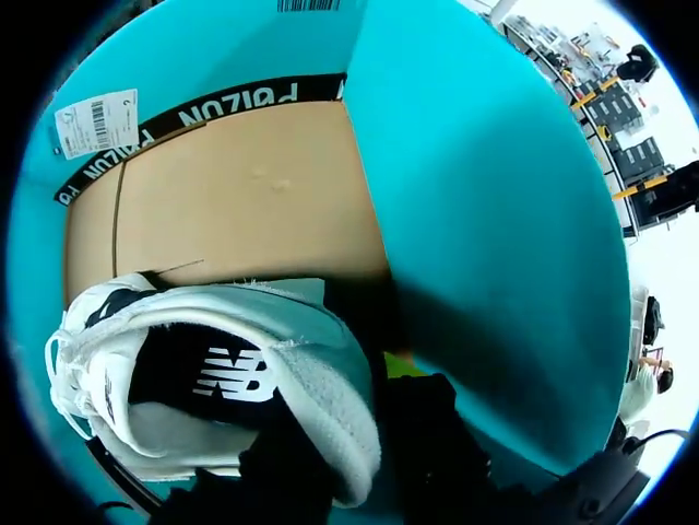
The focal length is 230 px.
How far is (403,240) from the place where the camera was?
143 millimetres

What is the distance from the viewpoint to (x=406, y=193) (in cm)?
12.5

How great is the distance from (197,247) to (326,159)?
124mm

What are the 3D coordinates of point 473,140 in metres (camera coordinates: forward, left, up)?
(0.068, -0.040, 0.047)

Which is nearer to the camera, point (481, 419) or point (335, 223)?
point (481, 419)

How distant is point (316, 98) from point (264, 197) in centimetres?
11.4

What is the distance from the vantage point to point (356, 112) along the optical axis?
159mm

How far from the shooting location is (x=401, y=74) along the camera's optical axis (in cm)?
9.0

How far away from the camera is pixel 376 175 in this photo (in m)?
0.16

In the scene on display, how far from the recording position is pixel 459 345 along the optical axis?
0.350ft

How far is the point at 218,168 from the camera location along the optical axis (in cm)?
14.9

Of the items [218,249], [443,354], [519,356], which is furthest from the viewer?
[218,249]

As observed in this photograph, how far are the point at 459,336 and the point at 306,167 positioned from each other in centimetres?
16.0

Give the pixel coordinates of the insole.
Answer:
[218, 378]

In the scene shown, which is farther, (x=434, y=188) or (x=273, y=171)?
(x=273, y=171)

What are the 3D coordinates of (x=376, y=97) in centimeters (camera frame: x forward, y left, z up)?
(12.2, -0.7, 11.4)

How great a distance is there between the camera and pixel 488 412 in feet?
0.28

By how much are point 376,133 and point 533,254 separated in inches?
5.07
